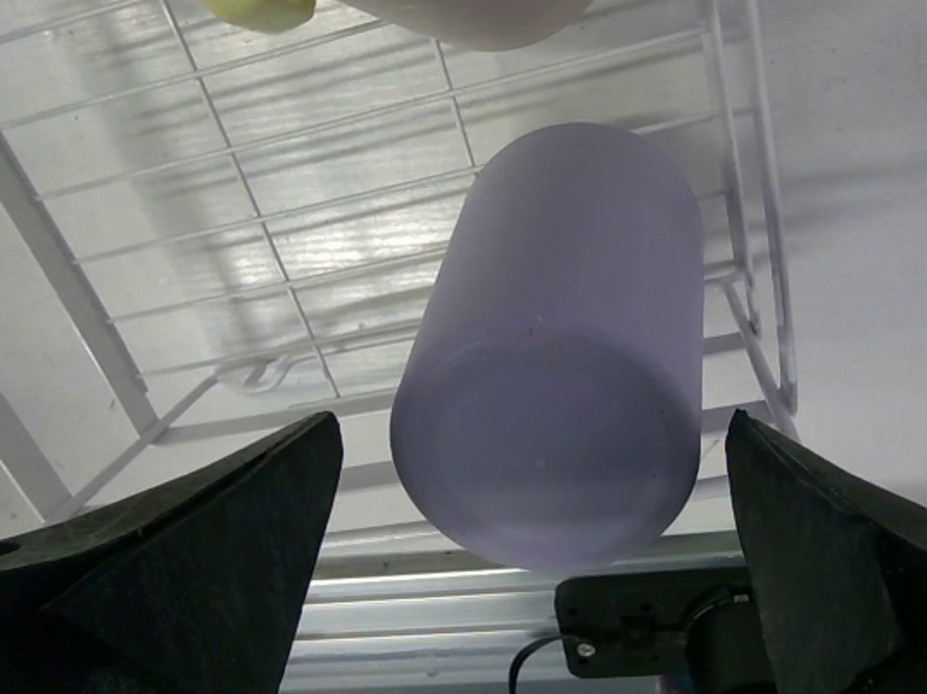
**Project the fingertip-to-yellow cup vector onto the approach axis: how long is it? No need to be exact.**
About 9 cm.

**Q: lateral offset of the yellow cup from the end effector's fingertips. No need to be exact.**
7 cm to the left.

